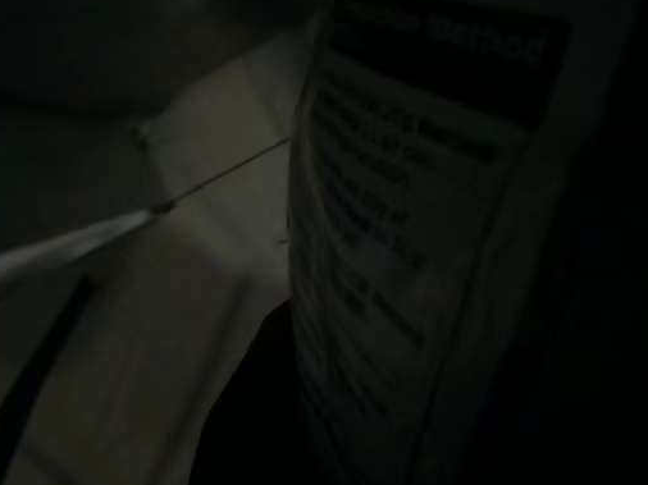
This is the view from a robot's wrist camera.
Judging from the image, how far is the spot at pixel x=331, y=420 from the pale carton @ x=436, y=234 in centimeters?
2.8 cm

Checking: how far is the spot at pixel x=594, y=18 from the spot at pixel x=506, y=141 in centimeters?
1.5 cm

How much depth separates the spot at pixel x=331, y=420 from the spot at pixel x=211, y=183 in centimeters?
66.0 cm

